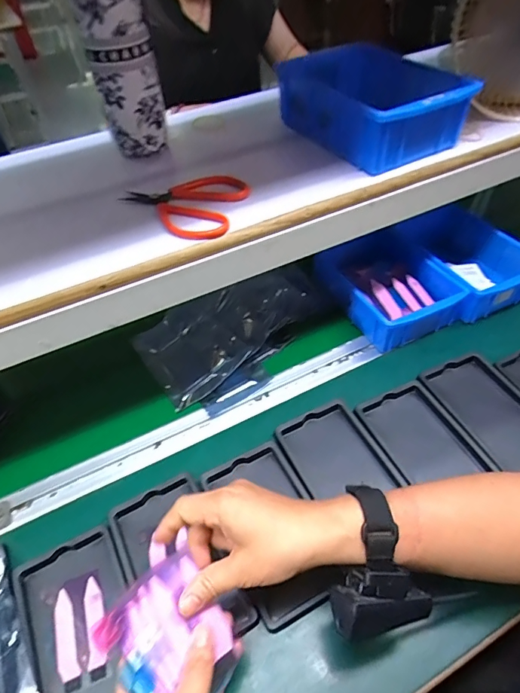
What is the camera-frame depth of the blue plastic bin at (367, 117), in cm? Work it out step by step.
Opposite edges: (276, 75), (459, 135)
True span across the view ≈ 22.5 cm
Span in pixels = √((459 − 276)² + (135 − 75)²) = 193 px
Focal length ≈ 440 px
Depth = focal length × true span / span in pixels = 440 × 22.5 / 193 = 51.3 cm
